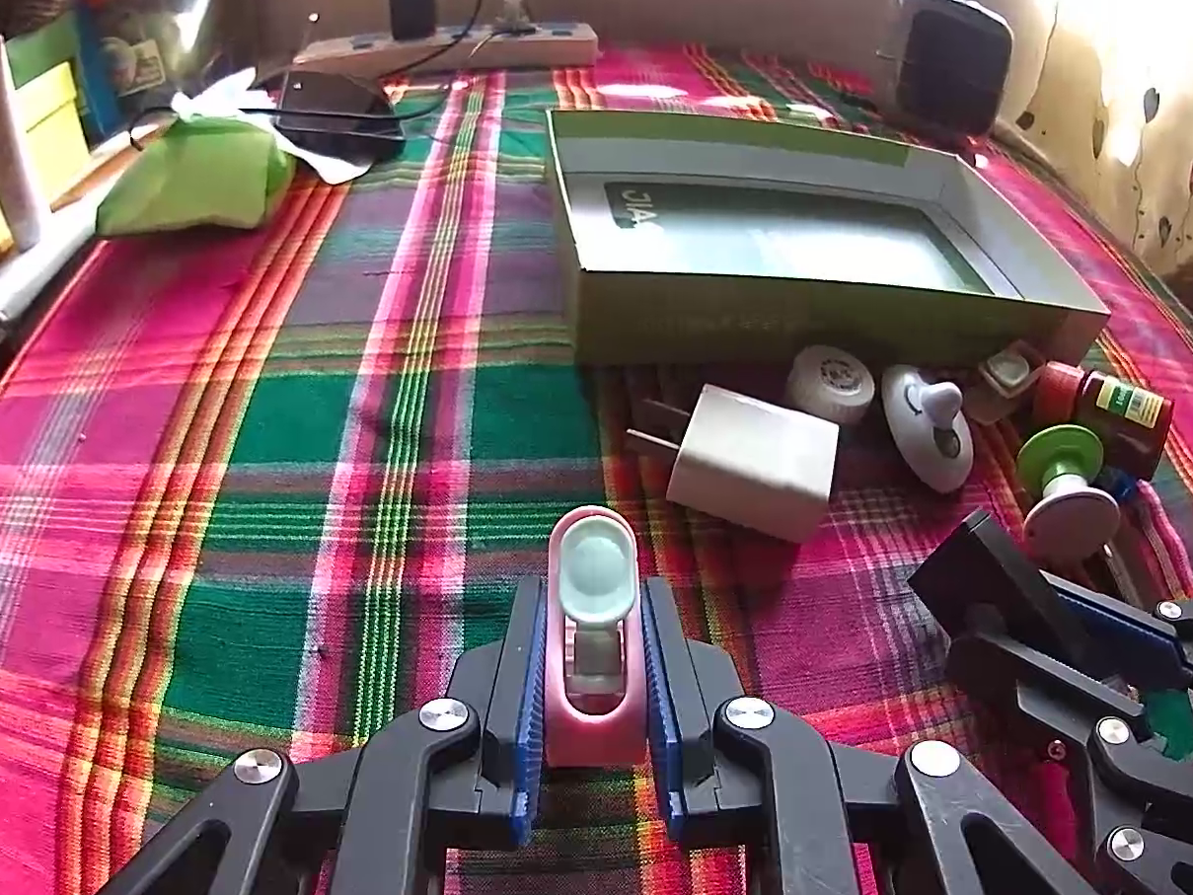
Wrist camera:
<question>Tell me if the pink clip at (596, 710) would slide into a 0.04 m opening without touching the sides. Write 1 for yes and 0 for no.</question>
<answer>1</answer>
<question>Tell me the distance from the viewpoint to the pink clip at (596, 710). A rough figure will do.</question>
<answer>0.10 m.</answer>
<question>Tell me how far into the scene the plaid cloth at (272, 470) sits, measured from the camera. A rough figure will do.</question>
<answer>0.16 m.</answer>
